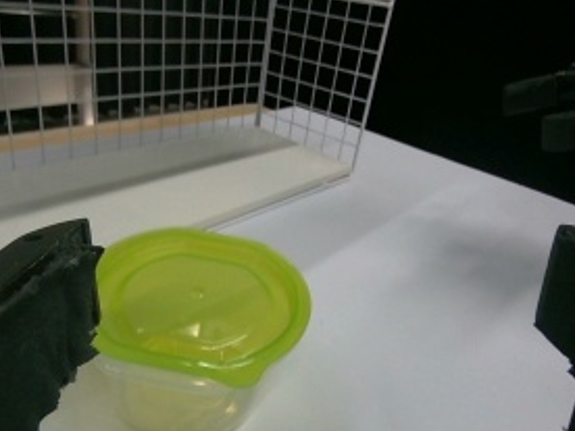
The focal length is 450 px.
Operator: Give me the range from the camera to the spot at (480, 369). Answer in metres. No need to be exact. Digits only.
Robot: 0.28
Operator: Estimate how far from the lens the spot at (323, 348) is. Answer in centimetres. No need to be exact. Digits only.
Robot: 27
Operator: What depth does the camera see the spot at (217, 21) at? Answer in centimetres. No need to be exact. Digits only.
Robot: 60
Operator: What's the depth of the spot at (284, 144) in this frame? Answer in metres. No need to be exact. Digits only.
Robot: 0.56
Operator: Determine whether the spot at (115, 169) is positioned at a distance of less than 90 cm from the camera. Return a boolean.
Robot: true
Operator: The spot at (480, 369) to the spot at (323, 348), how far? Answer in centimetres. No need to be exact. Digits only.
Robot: 10
